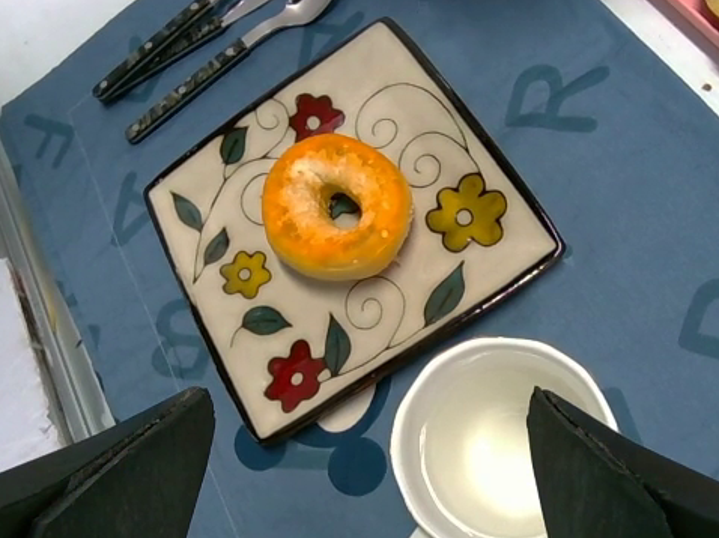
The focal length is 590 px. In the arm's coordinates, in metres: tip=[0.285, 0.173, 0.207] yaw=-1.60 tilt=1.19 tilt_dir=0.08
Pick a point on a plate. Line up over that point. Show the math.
Plate: pixel (477, 262)
Where the gripper would land: (435, 443)
Offset right in the picture: about 0.012 m
Offset up in the picture: about 0.112 m
Picture right, in the arm's axes = (cos(yaw), sin(yaw)) = (cos(-1.60), sin(-1.60)) = (-0.029, -1.000)
Picture up, in the arm's axes = (-sin(yaw), cos(yaw)) = (1.000, -0.029)
Move = offset right * picture right + offset up * picture up = 0.012 * (-0.029, -1.000) + 0.112 * (1.000, -0.029) = (0.112, -0.015) m
New position = tip + move = (0.285, 0.173) + (0.112, -0.015) = (0.397, 0.158) m
Distance to move = sqrt(0.112^2 + (-0.015)^2) = 0.113 m
Lined up before moving (within 0.02 m)? 0.113 >= 0.02, so no
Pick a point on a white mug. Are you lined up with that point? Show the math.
White mug: pixel (500, 457)
Where the gripper would land: (435, 443)
Offset right in the picture: about 0.024 m
Offset up in the picture: about -0.003 m
Picture right, in the arm's axes = (cos(yaw), sin(yaw)) = (cos(-1.60), sin(-1.60)) = (-0.029, -1.000)
Picture up, in the arm's axes = (-sin(yaw), cos(yaw)) = (1.000, -0.029)
Move = offset right * picture right + offset up * picture up = 0.024 * (-0.029, -1.000) + (-0.003) * (1.000, -0.029) = (-0.004, -0.024) m
New position = tip + move = (0.285, 0.173) + (-0.004, -0.024) = (0.281, 0.149) m
Distance to move = sqrt((-0.004)^2 + (-0.024)^2) = 0.024 m
Lined up (within 0.02 m)? 0.024 >= 0.02, so no
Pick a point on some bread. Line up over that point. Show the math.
Bread: pixel (336, 205)
Where the gripper would land: (435, 443)
Offset right in the picture: about -0.074 m
Offset up in the picture: about 0.156 m
Picture right, in the arm's axes = (cos(yaw), sin(yaw)) = (cos(-1.60), sin(-1.60)) = (-0.029, -1.000)
Picture up, in the arm's axes = (-sin(yaw), cos(yaw)) = (1.000, -0.029)
Move = offset right * picture right + offset up * picture up = -0.074 * (-0.029, -1.000) + 0.156 * (1.000, -0.029) = (0.158, 0.069) m
New position = tip + move = (0.285, 0.173) + (0.158, 0.069) = (0.443, 0.242) m
Distance to move = sqrt(0.158^2 + 0.069^2) = 0.172 m
Lined up before moving (within 0.02 m)? 0.172 >= 0.02, so no
